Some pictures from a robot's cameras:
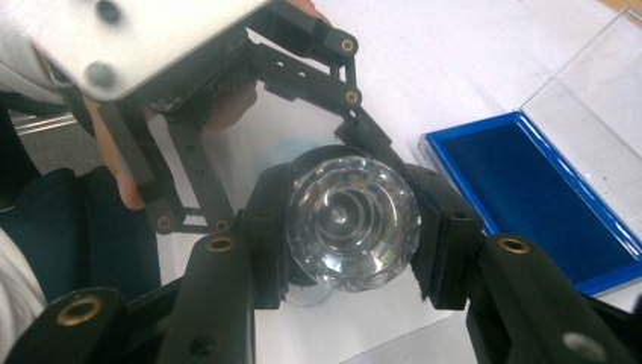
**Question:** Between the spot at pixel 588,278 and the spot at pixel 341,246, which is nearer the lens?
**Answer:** spot at pixel 341,246

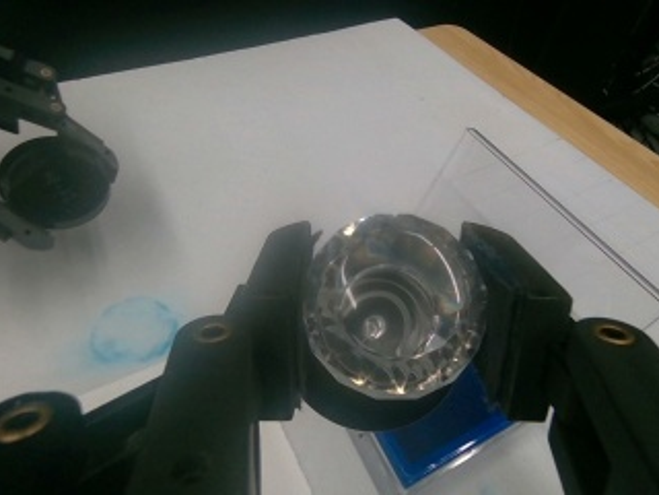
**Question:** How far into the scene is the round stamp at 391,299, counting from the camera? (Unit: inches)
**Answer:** 3.4

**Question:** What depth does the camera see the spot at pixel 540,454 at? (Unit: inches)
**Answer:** 8.8

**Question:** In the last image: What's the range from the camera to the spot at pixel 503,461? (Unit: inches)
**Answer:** 8.8

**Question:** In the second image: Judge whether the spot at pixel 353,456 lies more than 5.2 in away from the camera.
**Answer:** Yes

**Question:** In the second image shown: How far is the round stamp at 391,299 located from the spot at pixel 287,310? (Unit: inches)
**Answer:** 0.9

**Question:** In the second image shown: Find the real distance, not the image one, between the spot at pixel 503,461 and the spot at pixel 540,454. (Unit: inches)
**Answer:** 0.8

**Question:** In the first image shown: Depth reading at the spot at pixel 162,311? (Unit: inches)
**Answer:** 2.6

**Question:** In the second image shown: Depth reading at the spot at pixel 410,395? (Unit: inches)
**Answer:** 3.2

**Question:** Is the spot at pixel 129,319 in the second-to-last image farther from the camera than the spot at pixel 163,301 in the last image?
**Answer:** No

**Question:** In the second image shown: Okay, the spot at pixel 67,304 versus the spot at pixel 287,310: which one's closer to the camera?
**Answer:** spot at pixel 287,310

